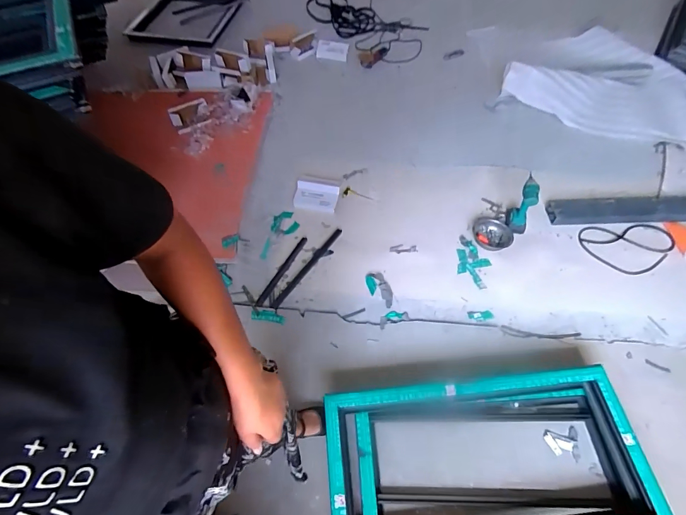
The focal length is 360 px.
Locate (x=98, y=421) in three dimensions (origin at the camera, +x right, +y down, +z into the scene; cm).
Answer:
(-14.6, 9.8, 21.2)

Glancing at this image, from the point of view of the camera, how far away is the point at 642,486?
44.59 inches

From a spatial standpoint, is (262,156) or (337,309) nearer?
(337,309)

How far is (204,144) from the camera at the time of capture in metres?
2.03

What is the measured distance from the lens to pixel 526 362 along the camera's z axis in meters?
1.46

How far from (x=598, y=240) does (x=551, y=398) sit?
0.86 meters

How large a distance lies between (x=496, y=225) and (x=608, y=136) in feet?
3.46

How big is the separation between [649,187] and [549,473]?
165.0 centimetres

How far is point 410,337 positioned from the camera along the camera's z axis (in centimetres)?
147.6

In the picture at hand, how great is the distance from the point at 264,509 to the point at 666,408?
1.52 metres

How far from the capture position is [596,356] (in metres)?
1.44

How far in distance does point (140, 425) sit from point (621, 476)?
154.5 centimetres

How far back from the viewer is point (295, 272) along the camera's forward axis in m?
1.64

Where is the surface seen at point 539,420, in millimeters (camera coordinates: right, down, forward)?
(714, 592, 1290)

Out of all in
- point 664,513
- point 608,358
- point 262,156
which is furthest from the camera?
point 262,156

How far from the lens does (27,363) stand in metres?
0.18

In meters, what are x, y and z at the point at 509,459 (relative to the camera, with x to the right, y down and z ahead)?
(0.584, 0.706, 1.246)

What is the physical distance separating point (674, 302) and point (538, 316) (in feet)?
2.02

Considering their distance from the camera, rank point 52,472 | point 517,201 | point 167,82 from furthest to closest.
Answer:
1. point 167,82
2. point 517,201
3. point 52,472

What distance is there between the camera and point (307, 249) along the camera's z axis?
5.575 feet

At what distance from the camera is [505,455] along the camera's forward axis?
124.7 centimetres

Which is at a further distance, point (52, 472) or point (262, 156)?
point (262, 156)

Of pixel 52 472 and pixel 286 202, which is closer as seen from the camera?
pixel 52 472
